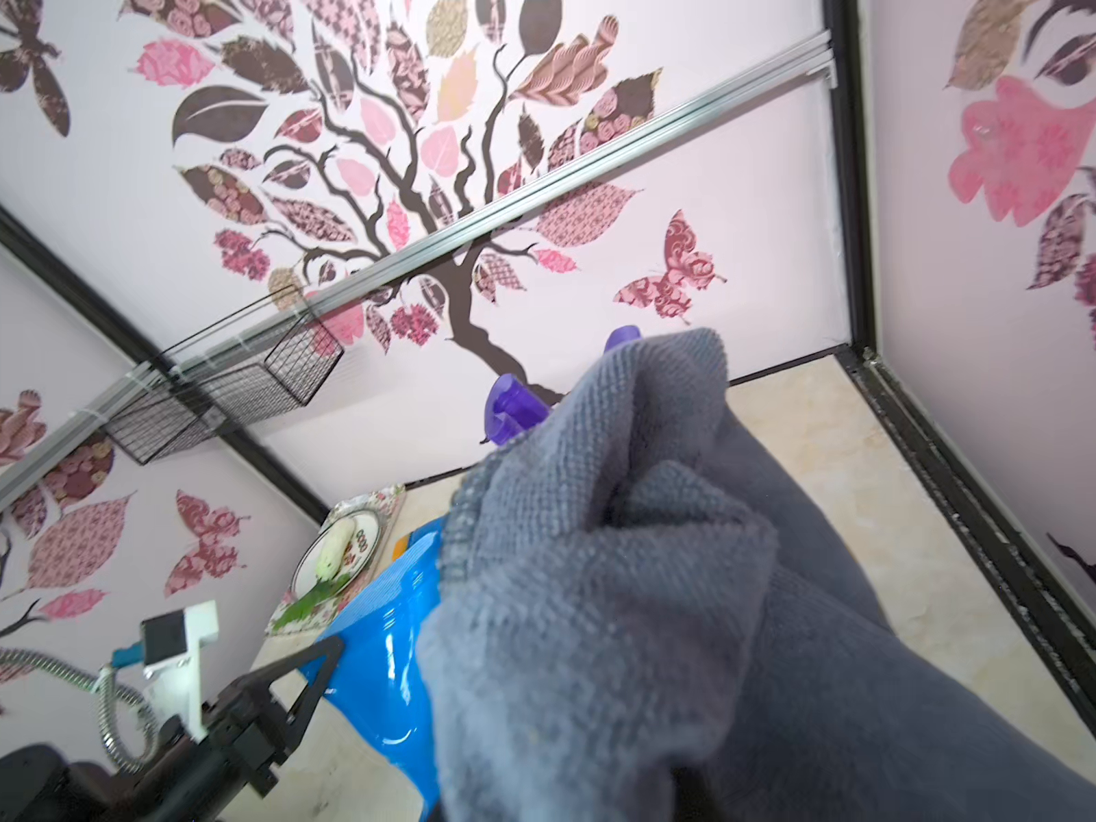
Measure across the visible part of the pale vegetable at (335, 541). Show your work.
True size ≈ 13.7 cm
Edge pixels: (320, 580), (345, 518)
Size in pixels = √((345 − 320)² + (580 − 518)²) = 67 px
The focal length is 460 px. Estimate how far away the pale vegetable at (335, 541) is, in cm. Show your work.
Depth = focal length × true size / size in pixels = 460 × 13.7 / 67 = 94.1 cm
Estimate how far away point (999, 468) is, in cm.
53.3
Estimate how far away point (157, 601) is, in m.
0.800
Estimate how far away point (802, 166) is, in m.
0.679
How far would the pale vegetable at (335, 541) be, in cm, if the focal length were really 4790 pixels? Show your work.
Depth = focal length × true size / size in pixels = 4790 × 13.7 / 67 = 979.4 cm
